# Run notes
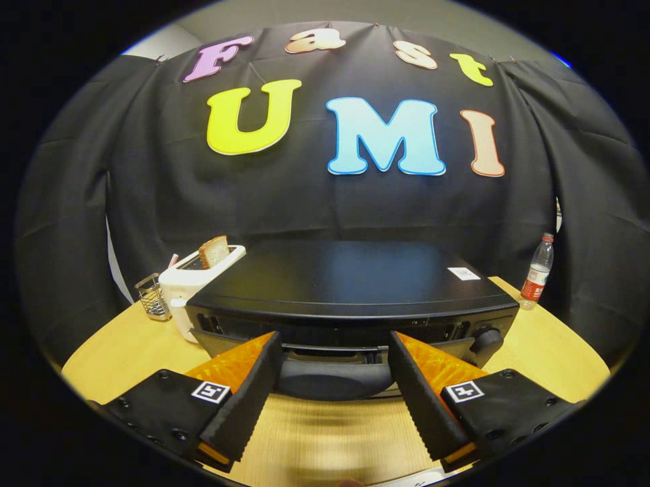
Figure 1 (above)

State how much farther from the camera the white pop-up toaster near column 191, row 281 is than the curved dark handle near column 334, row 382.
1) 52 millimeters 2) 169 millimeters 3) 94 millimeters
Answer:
2
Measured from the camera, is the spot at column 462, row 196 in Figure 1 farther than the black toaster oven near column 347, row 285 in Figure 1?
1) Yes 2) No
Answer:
1
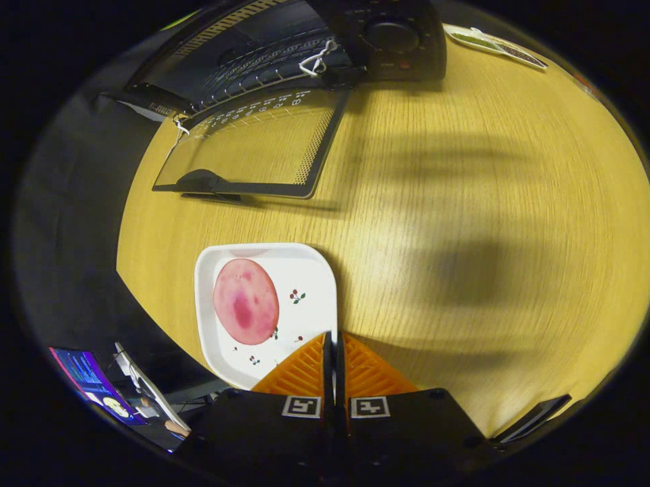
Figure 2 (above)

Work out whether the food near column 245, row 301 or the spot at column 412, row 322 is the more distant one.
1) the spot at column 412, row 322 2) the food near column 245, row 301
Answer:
2
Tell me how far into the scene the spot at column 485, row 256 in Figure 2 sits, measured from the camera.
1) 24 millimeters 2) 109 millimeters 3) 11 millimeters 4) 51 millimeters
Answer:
2
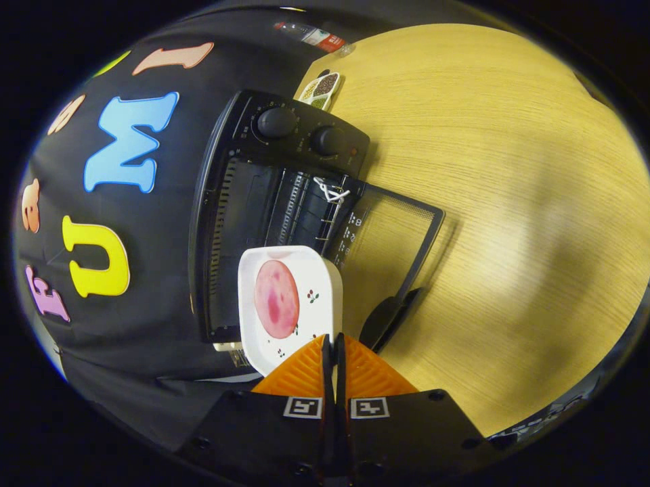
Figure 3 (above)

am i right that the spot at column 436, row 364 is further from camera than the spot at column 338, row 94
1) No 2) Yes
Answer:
1
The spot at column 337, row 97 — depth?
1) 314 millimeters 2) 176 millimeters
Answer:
1
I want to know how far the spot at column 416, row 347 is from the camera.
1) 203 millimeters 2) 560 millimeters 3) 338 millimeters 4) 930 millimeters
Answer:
1
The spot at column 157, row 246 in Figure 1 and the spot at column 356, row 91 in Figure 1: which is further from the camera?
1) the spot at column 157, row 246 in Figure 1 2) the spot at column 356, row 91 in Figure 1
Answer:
1
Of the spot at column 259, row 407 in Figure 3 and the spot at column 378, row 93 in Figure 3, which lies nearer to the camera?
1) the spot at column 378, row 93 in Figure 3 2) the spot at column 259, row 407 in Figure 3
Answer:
2
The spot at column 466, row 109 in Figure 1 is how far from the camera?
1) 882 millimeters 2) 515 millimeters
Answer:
2
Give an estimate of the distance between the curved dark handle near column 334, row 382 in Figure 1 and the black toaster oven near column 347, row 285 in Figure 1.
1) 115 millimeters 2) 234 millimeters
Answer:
1
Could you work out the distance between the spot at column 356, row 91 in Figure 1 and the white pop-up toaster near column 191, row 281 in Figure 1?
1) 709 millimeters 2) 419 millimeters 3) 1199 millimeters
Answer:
1
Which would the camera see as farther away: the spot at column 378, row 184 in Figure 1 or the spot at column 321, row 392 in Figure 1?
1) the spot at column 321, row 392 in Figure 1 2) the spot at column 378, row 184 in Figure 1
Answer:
2
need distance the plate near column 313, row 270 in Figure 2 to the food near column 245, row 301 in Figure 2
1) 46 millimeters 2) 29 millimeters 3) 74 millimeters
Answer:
3
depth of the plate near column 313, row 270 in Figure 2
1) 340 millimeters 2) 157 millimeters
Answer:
2
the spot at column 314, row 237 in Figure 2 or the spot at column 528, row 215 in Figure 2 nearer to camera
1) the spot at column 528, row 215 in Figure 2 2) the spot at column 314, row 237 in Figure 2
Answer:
1
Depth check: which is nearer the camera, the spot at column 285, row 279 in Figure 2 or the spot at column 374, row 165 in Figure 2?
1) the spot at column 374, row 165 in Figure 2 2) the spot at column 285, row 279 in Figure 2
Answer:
1
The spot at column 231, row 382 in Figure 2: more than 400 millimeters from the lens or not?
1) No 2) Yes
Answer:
1
